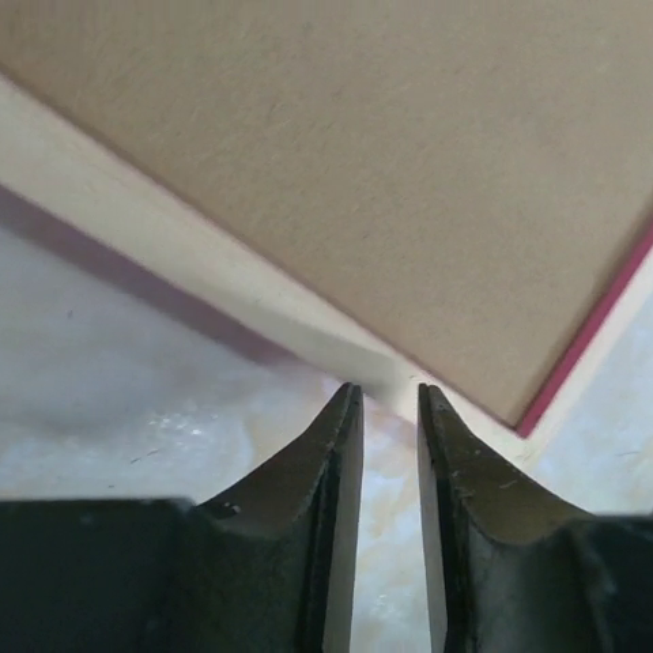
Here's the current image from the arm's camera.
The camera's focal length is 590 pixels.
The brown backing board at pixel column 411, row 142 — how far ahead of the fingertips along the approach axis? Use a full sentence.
The remaining forward travel before the fingers are even with the brown backing board at pixel column 411, row 142 is 2.1 inches.
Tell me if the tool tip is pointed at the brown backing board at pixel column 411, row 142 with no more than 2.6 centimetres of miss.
No.
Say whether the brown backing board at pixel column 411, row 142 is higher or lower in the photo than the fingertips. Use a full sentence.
In the photo, the brown backing board at pixel column 411, row 142 appears higher than the fingertips.
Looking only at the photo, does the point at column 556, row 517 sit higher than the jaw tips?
No.
